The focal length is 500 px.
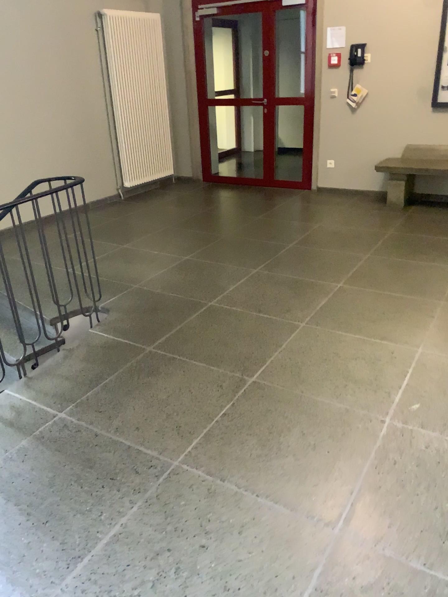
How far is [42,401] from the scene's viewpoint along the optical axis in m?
2.48

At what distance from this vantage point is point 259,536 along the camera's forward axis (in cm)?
171

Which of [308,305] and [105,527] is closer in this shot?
[105,527]

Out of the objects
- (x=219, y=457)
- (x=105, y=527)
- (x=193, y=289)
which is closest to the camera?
(x=105, y=527)

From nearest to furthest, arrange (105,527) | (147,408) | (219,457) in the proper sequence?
1. (105,527)
2. (219,457)
3. (147,408)

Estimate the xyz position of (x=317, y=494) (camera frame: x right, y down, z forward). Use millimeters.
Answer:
(354, 760, 1857)

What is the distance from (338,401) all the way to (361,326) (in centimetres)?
77

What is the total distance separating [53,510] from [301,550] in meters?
0.92

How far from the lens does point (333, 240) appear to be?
4.51 metres

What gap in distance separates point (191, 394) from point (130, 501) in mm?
702

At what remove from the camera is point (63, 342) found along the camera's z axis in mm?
3076

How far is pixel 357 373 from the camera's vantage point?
8.43ft

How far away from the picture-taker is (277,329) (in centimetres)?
305

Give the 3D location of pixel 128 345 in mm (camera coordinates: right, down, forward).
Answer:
(-564, 317, 2947)

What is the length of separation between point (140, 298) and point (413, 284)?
1.95m

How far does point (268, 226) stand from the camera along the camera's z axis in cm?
497

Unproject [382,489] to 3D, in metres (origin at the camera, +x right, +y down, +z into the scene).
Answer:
(0.60, 0.74, 1.86)

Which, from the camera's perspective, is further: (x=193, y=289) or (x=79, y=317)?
(x=193, y=289)

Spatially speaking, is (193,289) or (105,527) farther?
(193,289)

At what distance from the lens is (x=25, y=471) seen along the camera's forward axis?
204cm

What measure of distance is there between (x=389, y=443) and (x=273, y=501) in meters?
0.59

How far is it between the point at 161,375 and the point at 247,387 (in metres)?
0.48

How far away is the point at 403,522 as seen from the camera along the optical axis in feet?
5.67
